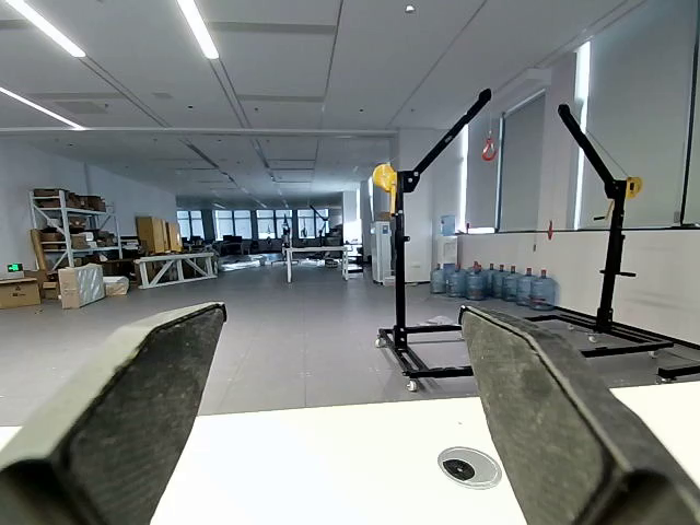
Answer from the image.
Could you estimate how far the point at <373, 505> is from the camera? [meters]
0.277

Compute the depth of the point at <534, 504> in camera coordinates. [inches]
2.5

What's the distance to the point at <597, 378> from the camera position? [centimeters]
5.8

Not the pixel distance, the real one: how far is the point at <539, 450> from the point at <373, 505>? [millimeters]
264

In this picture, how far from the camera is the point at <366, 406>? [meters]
0.421

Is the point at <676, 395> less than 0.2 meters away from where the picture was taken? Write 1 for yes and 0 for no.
0

